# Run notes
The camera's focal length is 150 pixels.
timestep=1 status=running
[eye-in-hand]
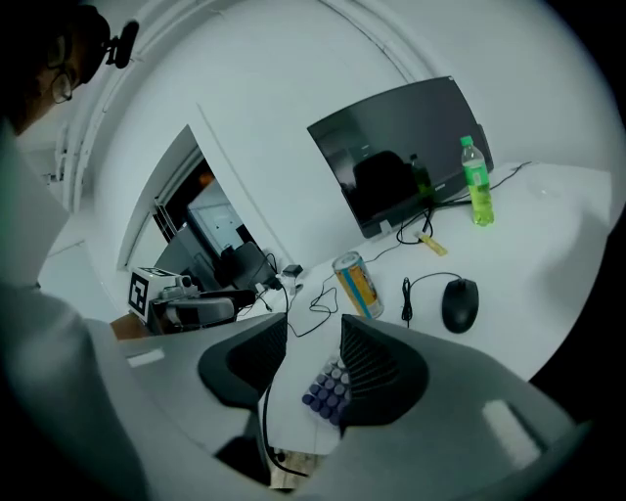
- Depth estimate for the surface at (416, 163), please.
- Estimated at 15 in.
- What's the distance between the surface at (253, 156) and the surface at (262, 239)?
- My estimate is 16 in.
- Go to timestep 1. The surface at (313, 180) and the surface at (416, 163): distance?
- Straight line: 16 in.
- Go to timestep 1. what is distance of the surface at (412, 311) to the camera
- The surface at (412, 311) sits about 10 in away.
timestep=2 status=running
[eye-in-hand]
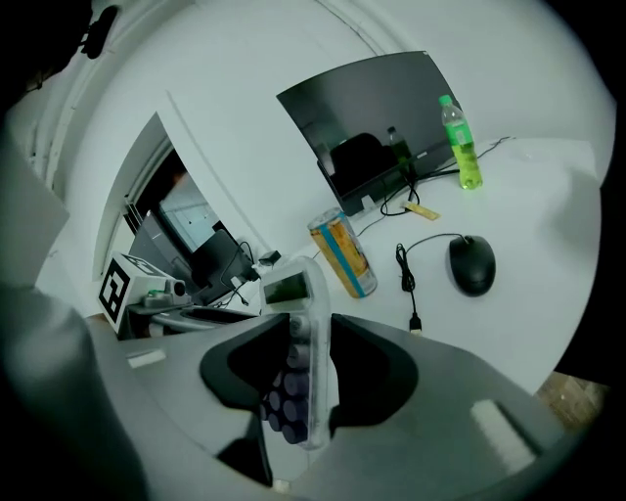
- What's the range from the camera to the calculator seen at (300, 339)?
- Approximately 4 in.
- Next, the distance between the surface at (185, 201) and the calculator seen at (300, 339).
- Looks like 46 in.
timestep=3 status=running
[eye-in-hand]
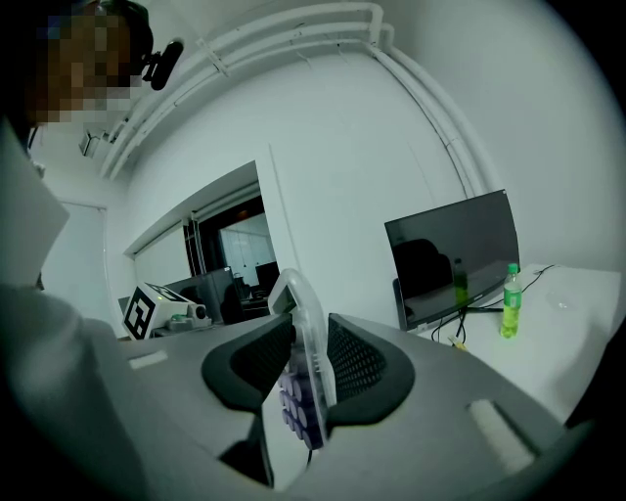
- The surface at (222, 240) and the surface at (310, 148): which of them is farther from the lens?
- The surface at (222, 240) is further.
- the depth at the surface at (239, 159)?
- Depth: 30 in.
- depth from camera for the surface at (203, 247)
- It's 41 in away.
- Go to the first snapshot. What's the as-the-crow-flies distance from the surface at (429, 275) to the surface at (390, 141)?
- 16 in
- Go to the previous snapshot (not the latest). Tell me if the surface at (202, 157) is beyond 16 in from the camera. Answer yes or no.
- Yes.
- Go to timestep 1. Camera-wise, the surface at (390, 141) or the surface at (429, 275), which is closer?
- The closer one is the surface at (429, 275).
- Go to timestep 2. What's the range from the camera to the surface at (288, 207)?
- 25 in or so.
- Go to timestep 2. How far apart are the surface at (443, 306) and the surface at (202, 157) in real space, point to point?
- Approximately 35 in.
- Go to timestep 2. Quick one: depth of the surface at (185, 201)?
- About 31 in from the camera.
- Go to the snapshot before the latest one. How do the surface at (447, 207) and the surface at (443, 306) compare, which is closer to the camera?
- Going with the surface at (443, 306).
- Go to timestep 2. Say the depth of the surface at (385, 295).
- It's about 8 in away.
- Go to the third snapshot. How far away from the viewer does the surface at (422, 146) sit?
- 24 in, roughly.
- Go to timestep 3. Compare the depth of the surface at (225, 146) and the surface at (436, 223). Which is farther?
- The surface at (225, 146) is farther.
